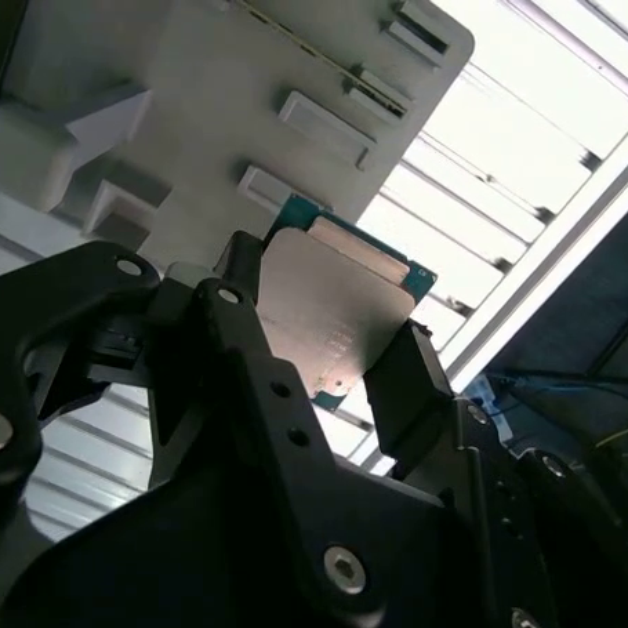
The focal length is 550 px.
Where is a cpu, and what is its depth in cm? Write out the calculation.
Position in the image: (340, 311)
Endpoints: (262, 254), (386, 347)
Size in the image = √((386 − 262)² + (347 − 254)²) = 155 px
Real size ≈ 4.2 cm
Distance = focal length × real size ÷ size in the image = 550 × 4.2 ÷ 155 = 14.9 cm
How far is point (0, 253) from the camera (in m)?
0.362
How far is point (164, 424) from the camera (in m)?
0.100
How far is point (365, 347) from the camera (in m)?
0.149
